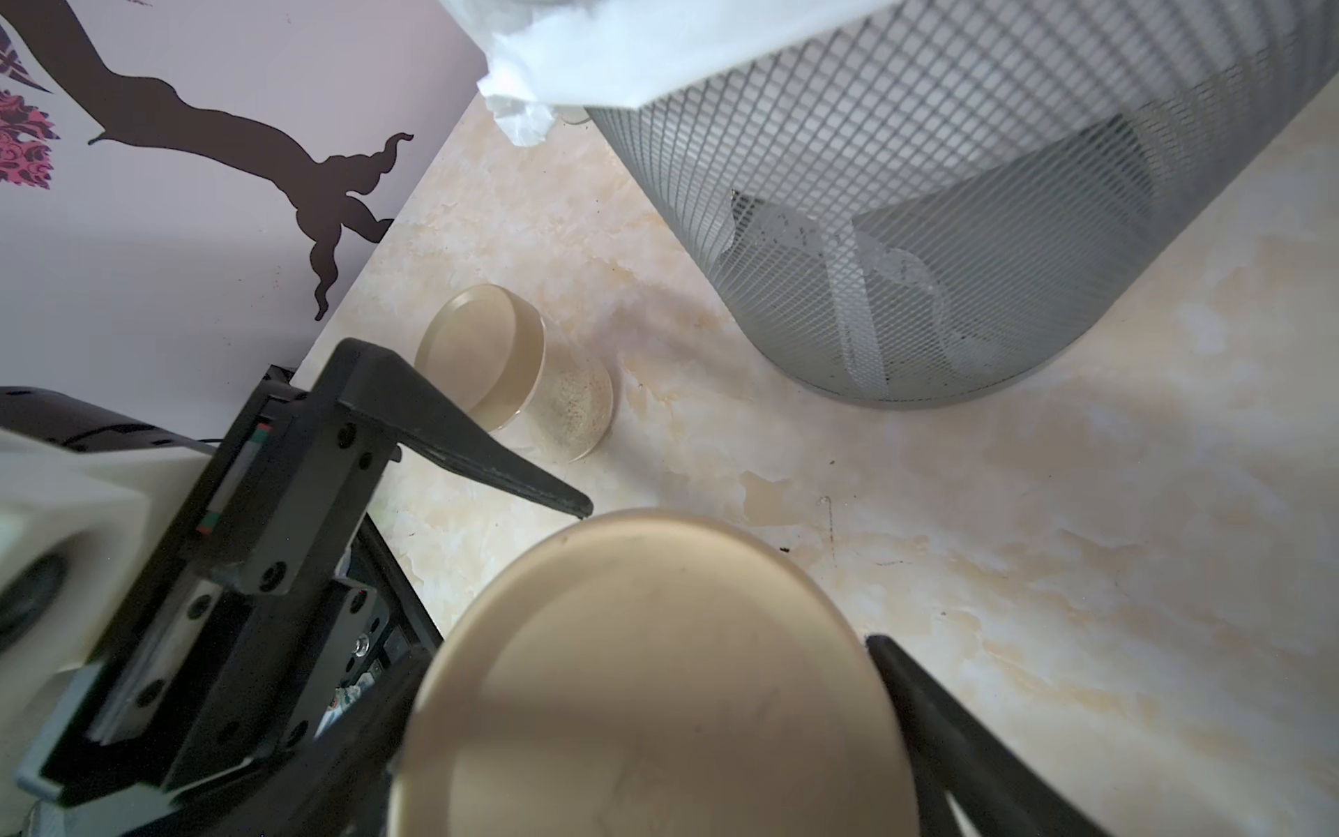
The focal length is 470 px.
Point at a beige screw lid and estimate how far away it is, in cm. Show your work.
Pixel: (653, 690)
Opposite edges: (427, 674), (876, 674)
Size in pixels = 876 - 427 = 449 px
Actual size ≈ 8.0 cm
Depth = focal length · actual size / size in pixels = 470 · 8.0 / 449 = 8.4 cm
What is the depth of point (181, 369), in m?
0.547
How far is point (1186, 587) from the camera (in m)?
0.196
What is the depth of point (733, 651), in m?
0.085
